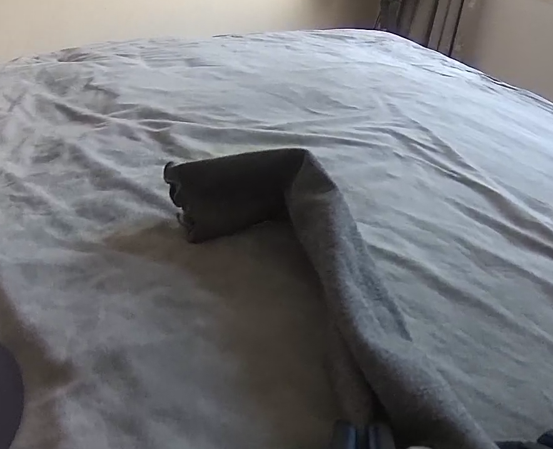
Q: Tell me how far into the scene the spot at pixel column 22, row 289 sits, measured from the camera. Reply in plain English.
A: Approximately 202 mm.
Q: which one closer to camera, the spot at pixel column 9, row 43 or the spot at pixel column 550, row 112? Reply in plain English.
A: The spot at pixel column 550, row 112, I think.
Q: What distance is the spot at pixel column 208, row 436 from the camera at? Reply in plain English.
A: Depth: 147 mm.
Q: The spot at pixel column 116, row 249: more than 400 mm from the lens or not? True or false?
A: False
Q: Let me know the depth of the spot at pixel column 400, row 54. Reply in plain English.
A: 1160 mm, roughly.
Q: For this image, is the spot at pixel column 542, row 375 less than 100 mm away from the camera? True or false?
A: False
